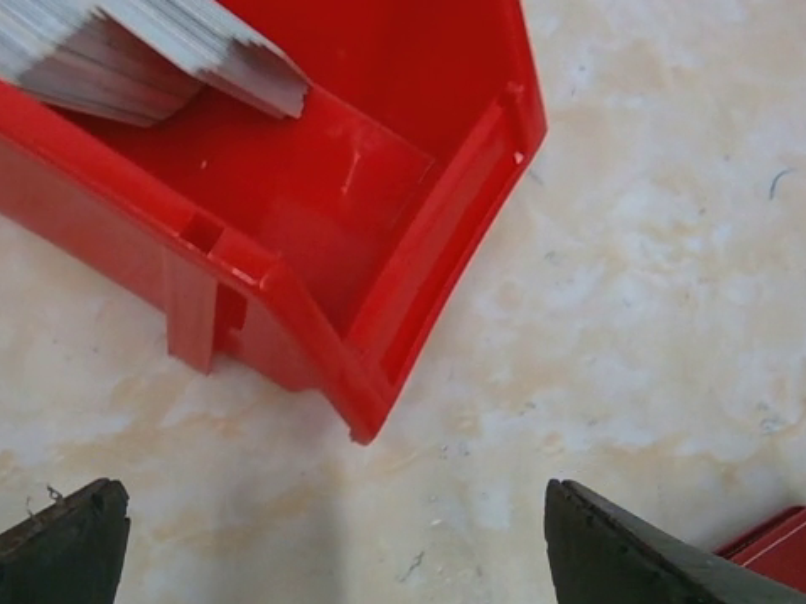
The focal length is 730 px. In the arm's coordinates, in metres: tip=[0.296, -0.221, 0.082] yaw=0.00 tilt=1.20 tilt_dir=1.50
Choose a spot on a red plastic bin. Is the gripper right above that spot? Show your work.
Red plastic bin: pixel (287, 228)
Going straight down, the gripper lands at: (291, 542)
Offset right in the image ~ -0.004 m
Offset up in the image ~ 0.099 m
Image right, in the arm's axes = (cos(yaw), sin(yaw)) = (cos(0.00), sin(0.00)) = (1.000, 0.000)
Image up, in the arm's axes = (-sin(yaw), cos(yaw)) = (0.000, 1.000)
Move = offset right * image right + offset up * image up = -0.004 * (1.000, 0.000) + 0.099 * (0.000, 1.000) = (-0.004, 0.099) m
New position = tip + move = (0.296, -0.221) + (-0.004, 0.099) = (0.292, -0.122) m
Length of the move = sqrt((-0.004)**2 + 0.099**2) = 0.099 m
Lined up (within 0.02 m)? 0.099 >= 0.02, so no
